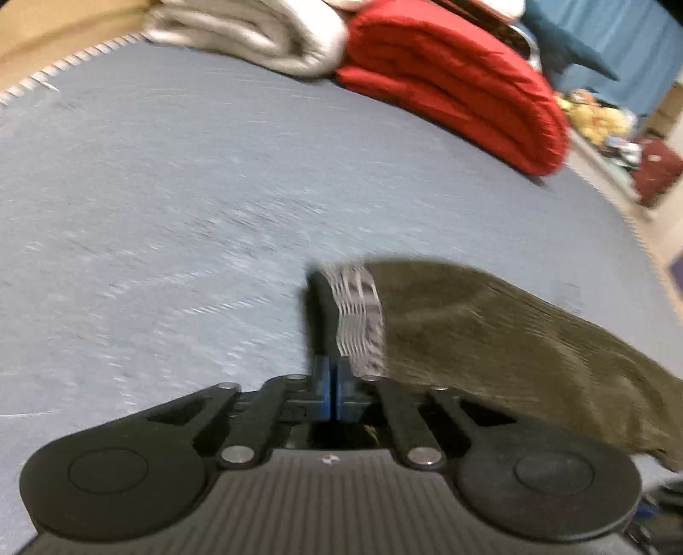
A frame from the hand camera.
Operator: Please estimate how far the bed located at 192,192 lies from the folded red blanket located at 453,81. Use centimeters. A rough figure will do.
Robot: 59 cm
Operator: Give the 3D distance separating the spot at 318,72 and the spot at 174,284. Use centimeters. A rough figure will do.
Robot: 58 cm
Operator: Estimate how far from the lens the folded red blanket located at 453,81 is. Use centimeters. A rough figure will do.
Robot: 55 cm
Operator: In this picture, how far from the camera is the bed located at 192,192 in centimeters? A rough figure will do.
Robot: 29 cm
Operator: I'd like to know which is nearer the camera: the spot at 174,284 or the spot at 567,298.
Robot: The spot at 174,284
Operator: the spot at 318,72 or the spot at 86,420 nearer to camera
Robot: The spot at 86,420
